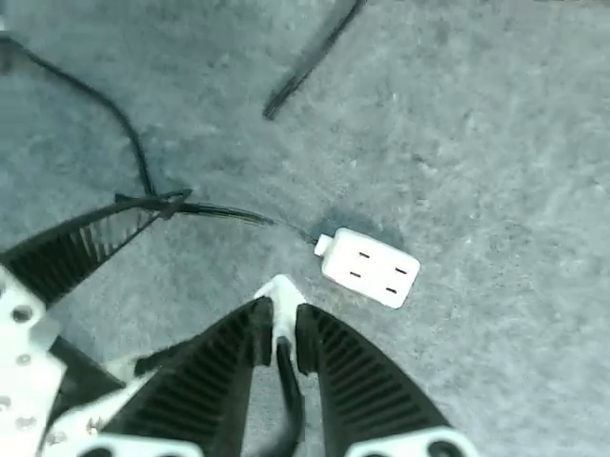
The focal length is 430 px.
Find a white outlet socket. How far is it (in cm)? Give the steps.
Location: (368, 268)
Edge pixels: (317, 243), (411, 286)
Apparent size = √((411 - 317)² + (286 - 243)²) = 103 px
Actual size ≈ 5.6 cm
Depth = focal length × actual size / apparent size = 430 × 5.6 / 103 = 23.4 cm
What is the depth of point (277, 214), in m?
0.247
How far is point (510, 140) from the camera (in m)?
0.235
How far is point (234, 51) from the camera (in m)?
0.232
